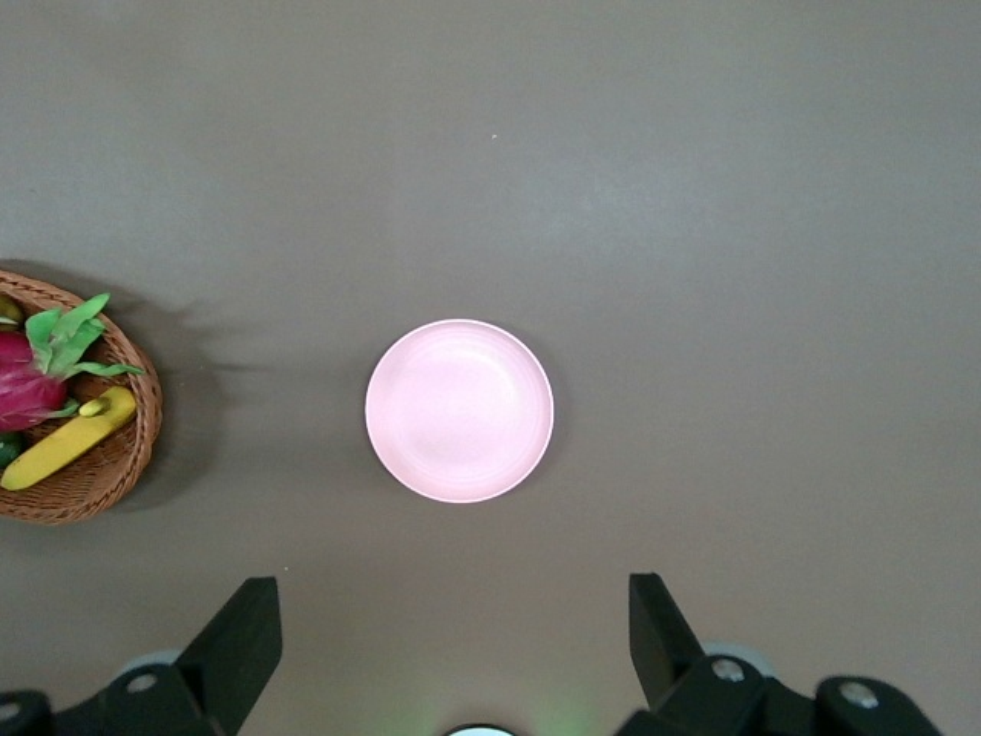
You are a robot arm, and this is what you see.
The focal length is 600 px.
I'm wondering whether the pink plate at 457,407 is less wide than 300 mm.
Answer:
yes
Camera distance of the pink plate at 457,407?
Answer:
636 mm
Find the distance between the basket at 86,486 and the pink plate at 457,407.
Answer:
403 mm
